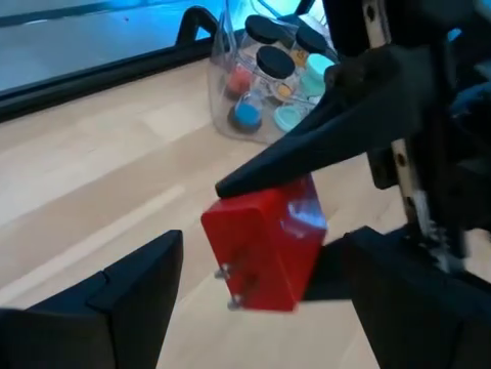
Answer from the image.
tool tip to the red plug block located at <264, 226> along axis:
8 millimetres
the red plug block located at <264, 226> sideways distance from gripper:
2 millimetres to the right
